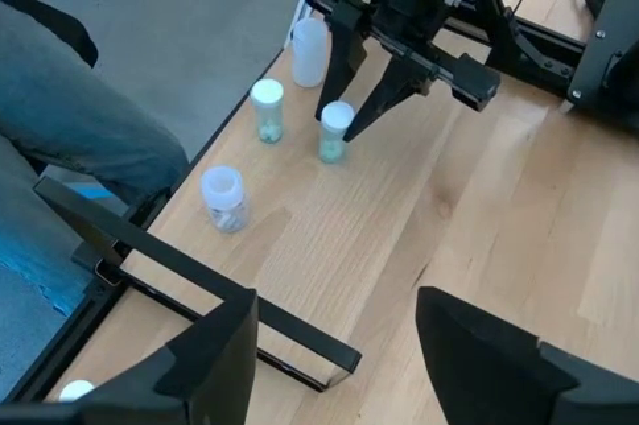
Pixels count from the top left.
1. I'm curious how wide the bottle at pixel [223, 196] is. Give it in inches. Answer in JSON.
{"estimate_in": 1.2}
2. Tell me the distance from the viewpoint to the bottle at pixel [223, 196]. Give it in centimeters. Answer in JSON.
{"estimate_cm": 32.2}
